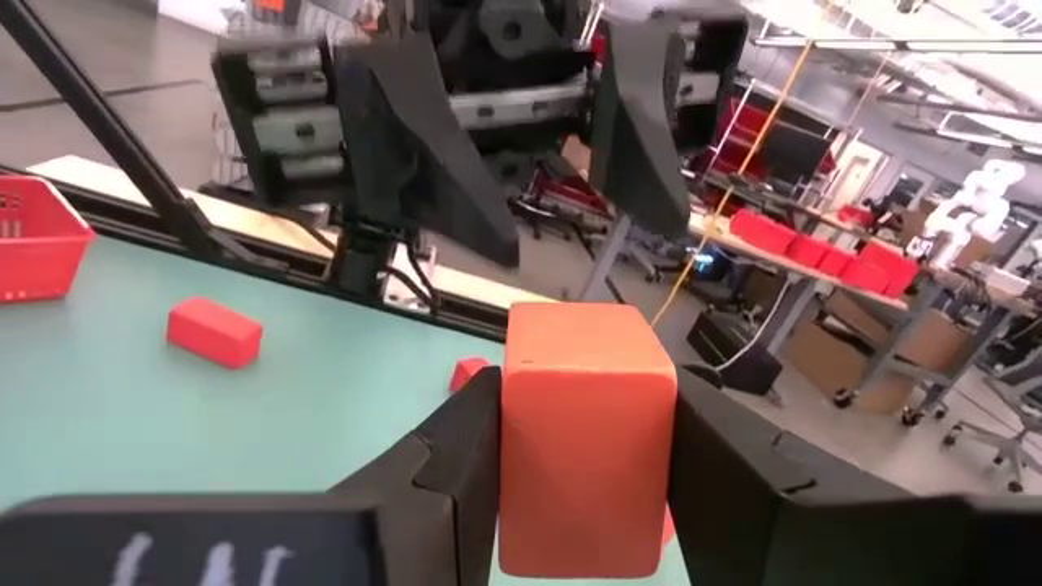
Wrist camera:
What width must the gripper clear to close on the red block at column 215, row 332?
about 0.038 meters
